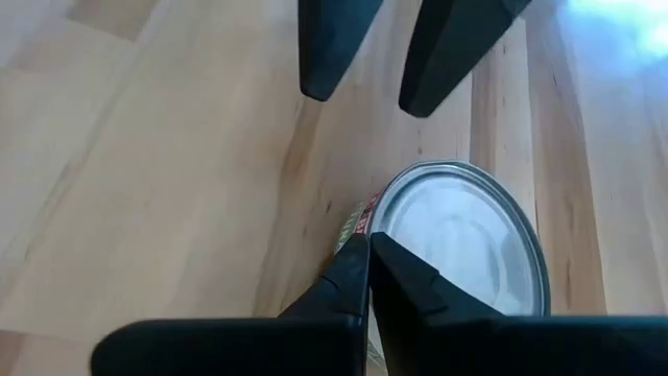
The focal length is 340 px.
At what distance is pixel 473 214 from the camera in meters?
0.136

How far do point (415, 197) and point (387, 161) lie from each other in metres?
0.052

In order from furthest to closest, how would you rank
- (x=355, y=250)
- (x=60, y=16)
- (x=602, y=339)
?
(x=60, y=16) → (x=355, y=250) → (x=602, y=339)

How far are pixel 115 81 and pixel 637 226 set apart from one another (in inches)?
11.91

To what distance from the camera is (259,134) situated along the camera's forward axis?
162 millimetres

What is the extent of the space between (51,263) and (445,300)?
137 mm

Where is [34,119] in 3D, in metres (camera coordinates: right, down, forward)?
(-0.124, -0.028, 0.136)

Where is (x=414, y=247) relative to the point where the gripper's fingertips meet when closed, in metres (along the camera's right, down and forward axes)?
(0.016, 0.003, 0.013)

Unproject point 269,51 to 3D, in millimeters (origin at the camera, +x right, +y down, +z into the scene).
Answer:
(-38, -73, 180)

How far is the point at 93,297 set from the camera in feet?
0.397

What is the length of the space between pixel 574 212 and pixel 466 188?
4.30 inches

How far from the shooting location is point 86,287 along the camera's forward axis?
4.78 inches

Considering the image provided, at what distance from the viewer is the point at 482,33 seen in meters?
0.089

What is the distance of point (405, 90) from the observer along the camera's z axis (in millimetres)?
90

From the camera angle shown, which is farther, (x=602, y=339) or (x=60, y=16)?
(x=60, y=16)

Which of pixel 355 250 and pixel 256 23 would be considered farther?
pixel 256 23

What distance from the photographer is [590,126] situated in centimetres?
23.2

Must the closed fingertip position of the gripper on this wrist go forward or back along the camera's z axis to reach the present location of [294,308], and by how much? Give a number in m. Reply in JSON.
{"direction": "back", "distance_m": 0.048}

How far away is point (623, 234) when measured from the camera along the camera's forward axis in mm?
205

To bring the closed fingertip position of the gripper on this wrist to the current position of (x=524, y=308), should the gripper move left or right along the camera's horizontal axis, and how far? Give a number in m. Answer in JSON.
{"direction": "right", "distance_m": 0.061}

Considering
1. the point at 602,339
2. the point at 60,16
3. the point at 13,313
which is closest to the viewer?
the point at 602,339

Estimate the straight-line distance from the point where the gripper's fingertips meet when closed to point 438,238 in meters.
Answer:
0.032

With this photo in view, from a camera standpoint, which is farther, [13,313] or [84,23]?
[84,23]

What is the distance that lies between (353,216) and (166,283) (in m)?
0.082

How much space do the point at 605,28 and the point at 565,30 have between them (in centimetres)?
5.0

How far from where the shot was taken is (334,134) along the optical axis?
0.173m

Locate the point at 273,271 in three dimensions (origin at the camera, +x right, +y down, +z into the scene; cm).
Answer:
(-2.8, 3.5, 14.2)
